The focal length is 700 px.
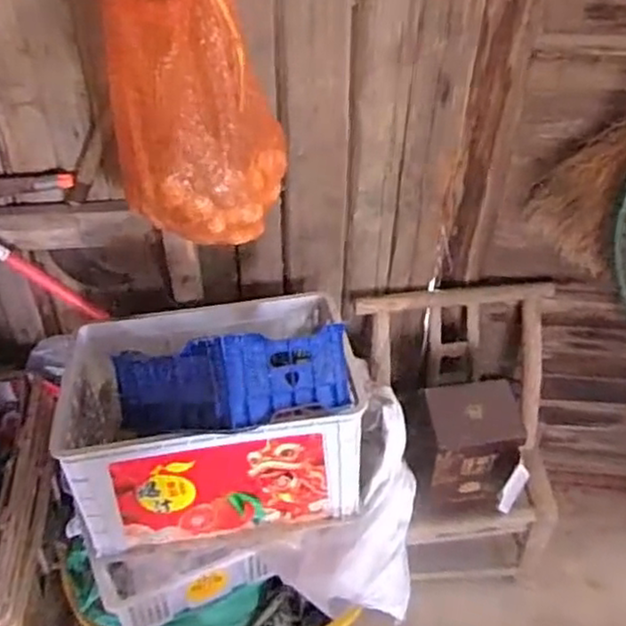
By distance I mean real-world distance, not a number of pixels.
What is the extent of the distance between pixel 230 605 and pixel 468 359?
67.8 cm

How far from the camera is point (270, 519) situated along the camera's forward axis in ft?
3.864

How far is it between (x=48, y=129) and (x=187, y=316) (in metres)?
0.404

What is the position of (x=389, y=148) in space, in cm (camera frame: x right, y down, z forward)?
(13.1, -28.5, 120.2)

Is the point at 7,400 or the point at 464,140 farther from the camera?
the point at 7,400

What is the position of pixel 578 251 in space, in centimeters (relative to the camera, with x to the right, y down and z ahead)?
(48.9, -11.4, 128.9)

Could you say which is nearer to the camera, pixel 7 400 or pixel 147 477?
pixel 147 477

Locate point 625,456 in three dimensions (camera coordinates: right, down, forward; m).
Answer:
(0.782, 0.359, 1.754)

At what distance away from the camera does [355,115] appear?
45.53 inches

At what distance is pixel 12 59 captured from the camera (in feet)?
3.545

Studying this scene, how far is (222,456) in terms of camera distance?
109.0cm

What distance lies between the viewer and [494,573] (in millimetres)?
1613

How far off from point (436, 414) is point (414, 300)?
0.231 m

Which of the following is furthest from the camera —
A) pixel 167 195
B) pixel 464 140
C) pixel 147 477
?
pixel 464 140

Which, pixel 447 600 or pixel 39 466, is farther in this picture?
pixel 447 600

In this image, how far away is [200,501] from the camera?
1133mm

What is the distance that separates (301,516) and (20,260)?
2.274ft

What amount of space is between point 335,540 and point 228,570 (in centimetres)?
19.0

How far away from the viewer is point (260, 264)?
1352mm

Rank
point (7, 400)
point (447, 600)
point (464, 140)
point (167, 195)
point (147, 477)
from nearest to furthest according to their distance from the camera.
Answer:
point (167, 195) < point (147, 477) < point (464, 140) < point (7, 400) < point (447, 600)

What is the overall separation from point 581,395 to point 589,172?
0.671 metres

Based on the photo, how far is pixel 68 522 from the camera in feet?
4.541

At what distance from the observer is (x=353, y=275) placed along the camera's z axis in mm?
1394
